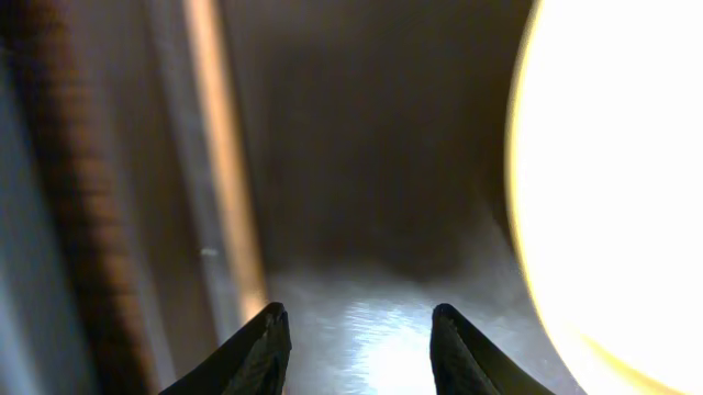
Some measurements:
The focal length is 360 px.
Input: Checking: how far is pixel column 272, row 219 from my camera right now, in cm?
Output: Roughly 11cm
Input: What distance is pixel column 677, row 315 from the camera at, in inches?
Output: Roughly 4in
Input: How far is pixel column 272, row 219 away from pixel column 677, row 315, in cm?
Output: Roughly 12cm
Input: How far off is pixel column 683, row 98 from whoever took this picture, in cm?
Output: Roughly 9cm
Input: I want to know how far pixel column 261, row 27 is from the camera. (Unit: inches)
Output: Roughly 4in
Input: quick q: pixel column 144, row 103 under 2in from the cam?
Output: No
